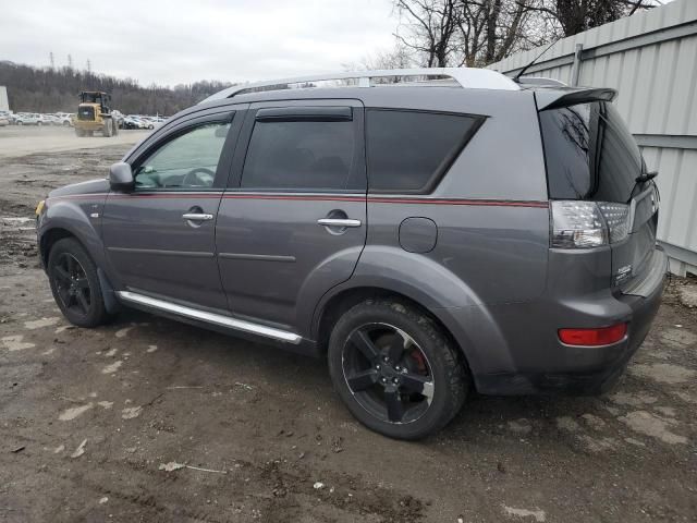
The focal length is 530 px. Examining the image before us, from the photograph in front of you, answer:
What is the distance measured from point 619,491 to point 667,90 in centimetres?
436

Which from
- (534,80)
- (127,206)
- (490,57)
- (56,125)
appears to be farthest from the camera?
(56,125)

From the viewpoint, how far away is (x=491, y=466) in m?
2.61

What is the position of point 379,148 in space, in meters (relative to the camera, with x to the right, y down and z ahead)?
(0.16, -0.58, 2.74)

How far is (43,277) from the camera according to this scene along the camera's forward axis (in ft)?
18.9

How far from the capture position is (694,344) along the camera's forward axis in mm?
3961

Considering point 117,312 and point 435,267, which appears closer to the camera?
point 435,267

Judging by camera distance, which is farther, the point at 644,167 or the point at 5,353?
the point at 5,353

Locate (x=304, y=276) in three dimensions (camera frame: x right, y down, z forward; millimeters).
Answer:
(-242, 81, 2908)

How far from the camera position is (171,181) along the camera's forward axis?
144 inches

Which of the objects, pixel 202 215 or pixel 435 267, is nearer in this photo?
pixel 435 267

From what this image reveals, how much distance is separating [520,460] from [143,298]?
2737mm

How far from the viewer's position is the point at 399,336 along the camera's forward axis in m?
2.69

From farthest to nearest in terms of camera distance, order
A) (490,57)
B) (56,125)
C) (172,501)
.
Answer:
1. (56,125)
2. (490,57)
3. (172,501)

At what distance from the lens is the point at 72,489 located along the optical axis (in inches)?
97.3

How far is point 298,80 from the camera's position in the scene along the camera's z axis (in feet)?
10.9

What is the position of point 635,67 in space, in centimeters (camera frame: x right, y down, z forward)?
(307, -208, 567)

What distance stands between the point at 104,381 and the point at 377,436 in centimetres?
187

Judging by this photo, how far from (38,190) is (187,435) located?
1139cm

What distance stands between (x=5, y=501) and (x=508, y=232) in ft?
8.33

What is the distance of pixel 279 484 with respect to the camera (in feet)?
8.21

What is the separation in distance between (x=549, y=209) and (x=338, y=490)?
158 centimetres

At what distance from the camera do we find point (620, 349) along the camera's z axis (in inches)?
92.4
